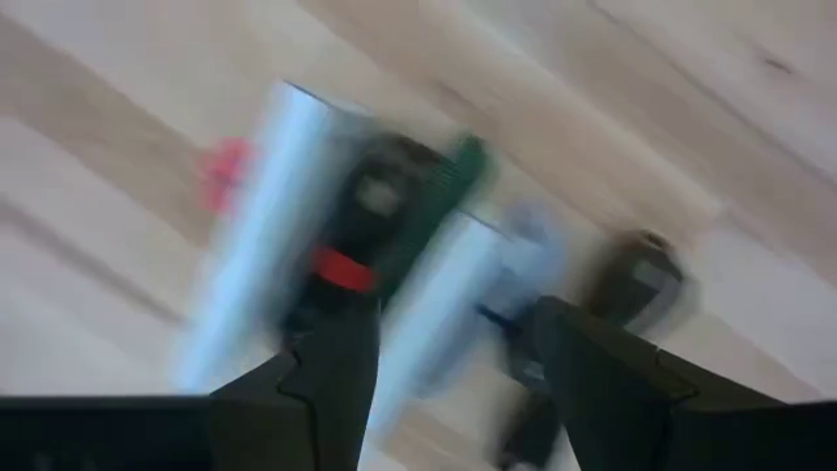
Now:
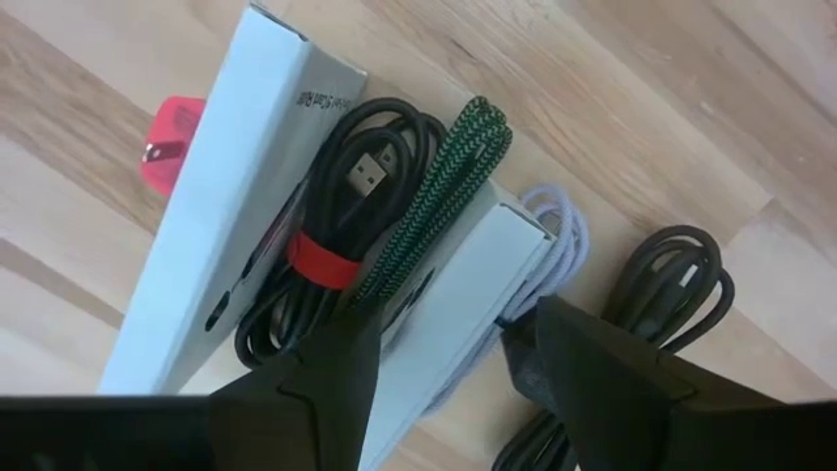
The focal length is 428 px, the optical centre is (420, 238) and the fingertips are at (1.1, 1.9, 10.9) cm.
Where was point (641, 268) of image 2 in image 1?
[614, 269]
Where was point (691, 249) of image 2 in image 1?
[651, 251]
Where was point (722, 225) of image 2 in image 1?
[683, 231]
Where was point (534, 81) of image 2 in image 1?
[517, 119]
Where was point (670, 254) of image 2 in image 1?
[638, 258]
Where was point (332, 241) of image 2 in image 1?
[349, 252]
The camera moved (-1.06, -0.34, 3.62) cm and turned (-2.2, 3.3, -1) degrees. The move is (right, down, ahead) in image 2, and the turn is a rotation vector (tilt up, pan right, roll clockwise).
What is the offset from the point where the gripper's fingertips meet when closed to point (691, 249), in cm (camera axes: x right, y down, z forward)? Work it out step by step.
In image 1: (651, 251)
Lens distortion: small
Corrected for the turn = (651, 251) rotated by (2.2, -3.3, 1) degrees = (620, 238)
Shift in x = 620 - 691 = -71 px
Pixels from centre = 620 - 420 = 200 px
Depth = (focal length * move right - pixels from centre * move ahead) / shift = (428 * (-1.06) - 200 * 3.62) / (-71) = (-453.68 - 724) / (-71) = -1177.68 / (-71) = 16.6 cm
Right of the camera = (x - centre x) * depth / focal length = (691 - 420) * 16.6 / 428 = 10.5 cm
Down from the camera = (y - centre y) * depth / focal length = (249 - 238) * 16.6 / 428 = 0.4 cm
From the fingertips = (right, down, depth) - fingertips = (10.5, 0.4, 16.6) - (1.1, 1.9, 10.9) = (9.4, -1.5, 5.7) cm
If I closed now, would that point be between the fingertips? no
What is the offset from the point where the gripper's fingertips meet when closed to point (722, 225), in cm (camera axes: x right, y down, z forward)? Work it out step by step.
In image 1: (683, 231)
Lens distortion: small
Corrected for the turn = (683, 231) rotated by (2.2, -3.3, 1) degrees = (651, 219)
Shift in x = 651 - 722 = -71 px
Pixels from centre = 651 - 420 = 231 px
Depth = (focal length * move right - pixels from centre * move ahead) / shift = (428 * (-1.06) - 231 * 3.62) / (-71) = (-453.68 - 836.22) / (-71) = -1289.9 / (-71) = 18.2 cm
Right of the camera ≈ 13.0 cm
Down from the camera ≈ -0.5 cm
From the fingertips = (right, down, depth) - fingertips = (13.0, -0.5, 18.2) - (1.1, 1.9, 10.9) = (11.9, -2.4, 7.3) cm
If I closed now, would that point be between the fingertips? no
